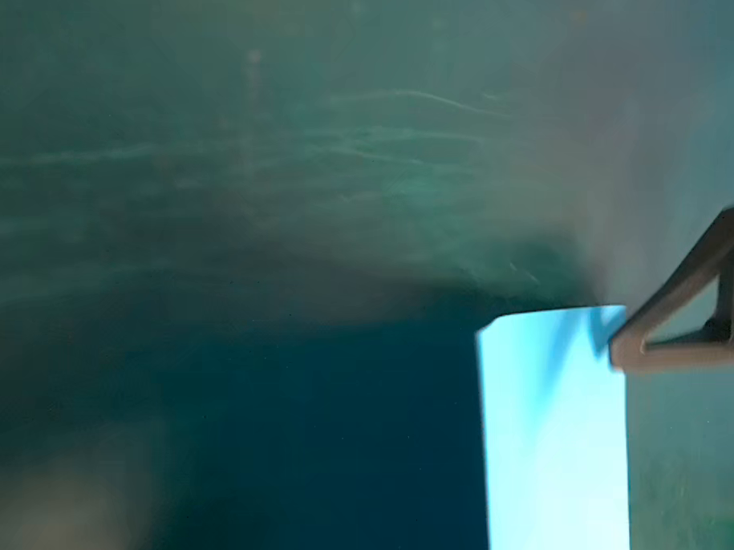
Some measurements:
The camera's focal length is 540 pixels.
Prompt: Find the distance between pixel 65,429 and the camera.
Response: 94 millimeters

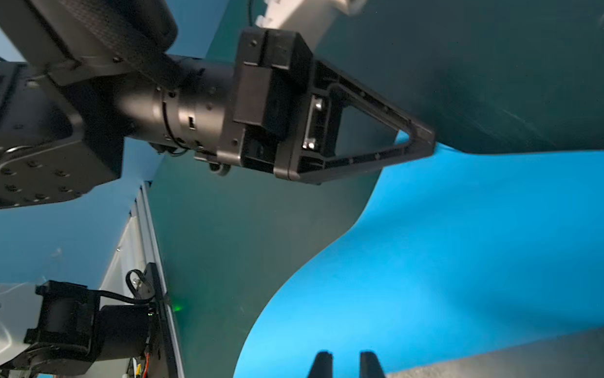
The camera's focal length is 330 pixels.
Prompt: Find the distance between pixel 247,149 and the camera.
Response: 166 millimeters

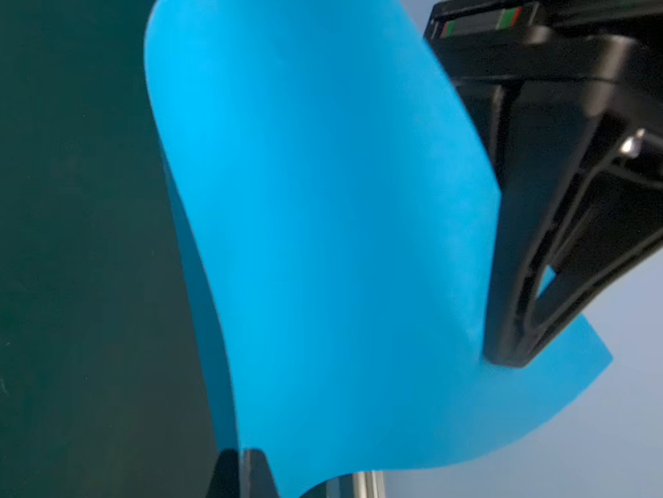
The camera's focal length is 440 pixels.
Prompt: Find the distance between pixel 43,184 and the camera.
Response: 373 millimeters

